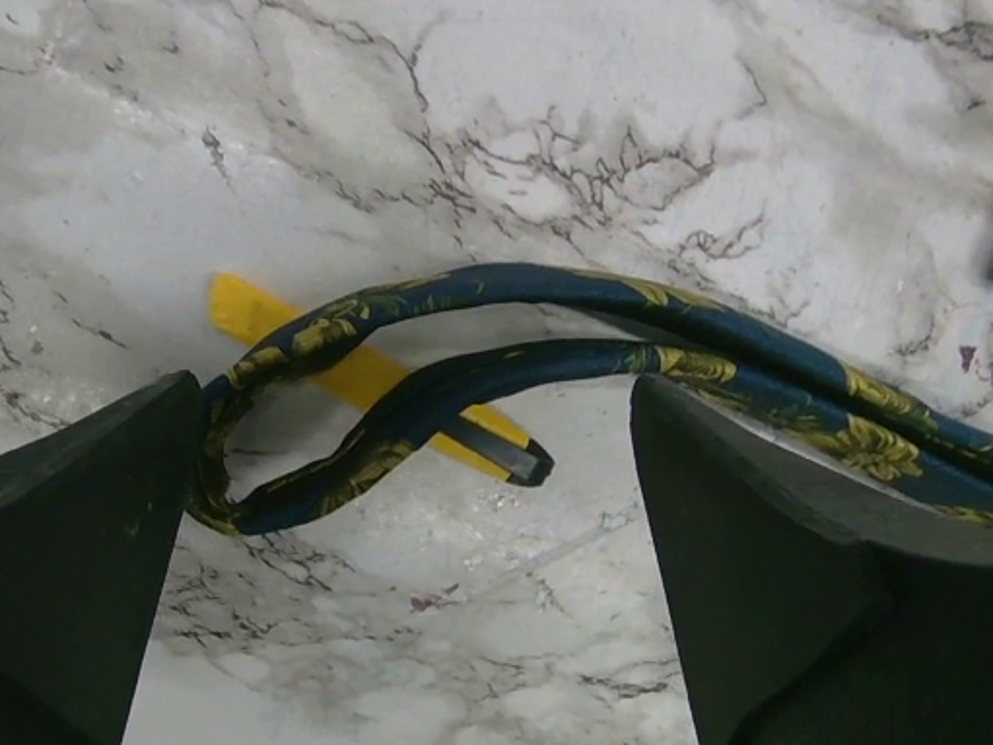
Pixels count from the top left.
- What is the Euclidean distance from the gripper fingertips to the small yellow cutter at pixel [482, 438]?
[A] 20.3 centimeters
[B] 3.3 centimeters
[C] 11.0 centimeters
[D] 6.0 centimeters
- D
